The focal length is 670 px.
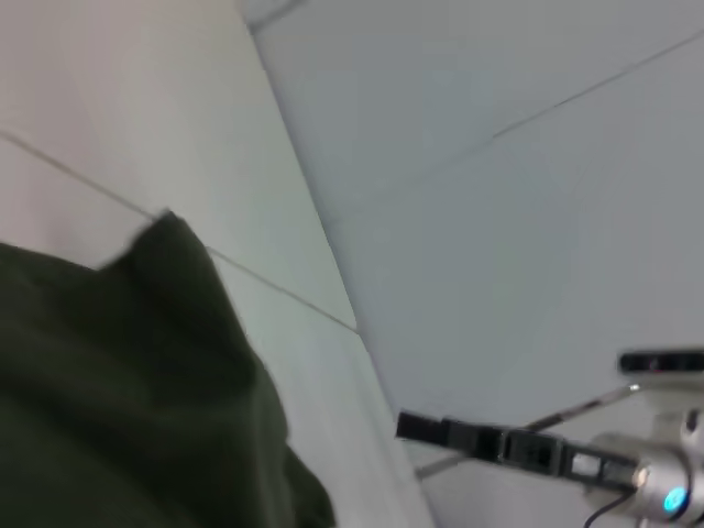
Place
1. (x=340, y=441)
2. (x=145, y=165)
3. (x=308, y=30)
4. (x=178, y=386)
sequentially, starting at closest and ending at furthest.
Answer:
(x=178, y=386)
(x=145, y=165)
(x=340, y=441)
(x=308, y=30)

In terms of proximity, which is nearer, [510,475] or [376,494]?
[376,494]

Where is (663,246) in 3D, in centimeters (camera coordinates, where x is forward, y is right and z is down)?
(84.0, 39.6, -2.7)

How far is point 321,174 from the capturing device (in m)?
1.040

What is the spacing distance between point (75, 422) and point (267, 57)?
2.970ft

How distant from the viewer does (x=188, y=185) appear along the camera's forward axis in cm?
59.6

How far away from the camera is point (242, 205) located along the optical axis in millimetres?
708

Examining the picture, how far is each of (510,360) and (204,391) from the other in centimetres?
58.6

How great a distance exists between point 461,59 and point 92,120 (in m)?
0.653

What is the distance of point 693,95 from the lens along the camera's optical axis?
0.867m

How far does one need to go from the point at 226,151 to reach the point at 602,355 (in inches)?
20.39

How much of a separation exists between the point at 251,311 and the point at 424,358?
37.5 cm

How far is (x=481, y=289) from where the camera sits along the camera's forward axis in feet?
2.985

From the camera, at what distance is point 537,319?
874mm

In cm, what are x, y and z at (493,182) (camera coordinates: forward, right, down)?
(93.9, 20.8, -12.1)

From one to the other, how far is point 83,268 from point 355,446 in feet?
1.318

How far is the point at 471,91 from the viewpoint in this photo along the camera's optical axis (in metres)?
0.979

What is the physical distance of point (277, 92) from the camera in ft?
3.598

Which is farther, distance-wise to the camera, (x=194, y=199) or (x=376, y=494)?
(x=376, y=494)

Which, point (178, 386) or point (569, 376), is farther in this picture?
point (569, 376)

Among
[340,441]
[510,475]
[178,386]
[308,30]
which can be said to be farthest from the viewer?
[308,30]

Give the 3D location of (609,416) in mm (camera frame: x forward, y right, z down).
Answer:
(818, 321, 179)

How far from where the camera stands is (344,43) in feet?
3.527
